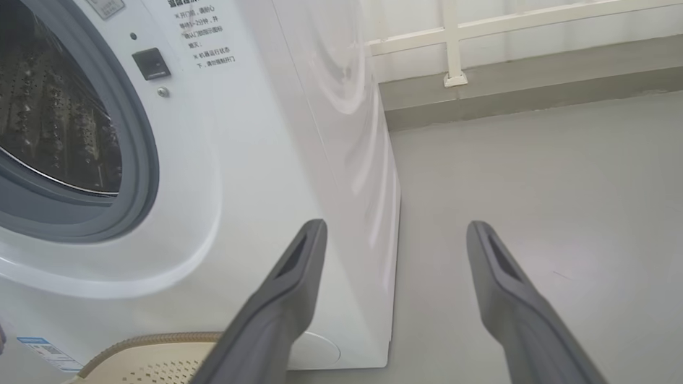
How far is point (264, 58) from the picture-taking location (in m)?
0.26

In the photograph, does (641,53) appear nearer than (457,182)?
No

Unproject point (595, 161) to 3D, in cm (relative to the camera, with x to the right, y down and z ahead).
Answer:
(57.1, -7.0, 73.8)

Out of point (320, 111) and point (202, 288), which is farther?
point (202, 288)

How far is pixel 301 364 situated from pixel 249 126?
0.38 meters

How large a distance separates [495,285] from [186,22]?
0.26 metres

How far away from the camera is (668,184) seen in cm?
62.0

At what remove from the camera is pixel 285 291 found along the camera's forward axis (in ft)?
0.27

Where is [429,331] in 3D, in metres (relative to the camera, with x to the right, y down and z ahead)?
(0.137, 0.219, 0.539)

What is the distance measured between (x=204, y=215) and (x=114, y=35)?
168mm

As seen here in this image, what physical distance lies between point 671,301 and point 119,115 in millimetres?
714

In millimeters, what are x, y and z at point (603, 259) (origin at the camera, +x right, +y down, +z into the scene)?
(437, 113, 541)

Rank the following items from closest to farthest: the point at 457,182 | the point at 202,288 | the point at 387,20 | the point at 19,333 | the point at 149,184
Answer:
the point at 149,184
the point at 202,288
the point at 19,333
the point at 457,182
the point at 387,20

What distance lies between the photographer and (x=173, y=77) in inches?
11.62

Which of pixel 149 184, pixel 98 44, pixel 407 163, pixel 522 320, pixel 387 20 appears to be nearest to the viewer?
pixel 522 320

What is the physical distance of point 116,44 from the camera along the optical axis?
29.0 cm

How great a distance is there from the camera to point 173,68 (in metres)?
0.29

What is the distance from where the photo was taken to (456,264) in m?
0.63

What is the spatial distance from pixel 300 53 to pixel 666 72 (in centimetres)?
108.3

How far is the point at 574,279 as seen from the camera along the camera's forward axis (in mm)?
530

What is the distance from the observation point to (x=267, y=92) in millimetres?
270

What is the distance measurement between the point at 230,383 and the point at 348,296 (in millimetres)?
346

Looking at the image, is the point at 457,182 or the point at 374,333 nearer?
the point at 374,333
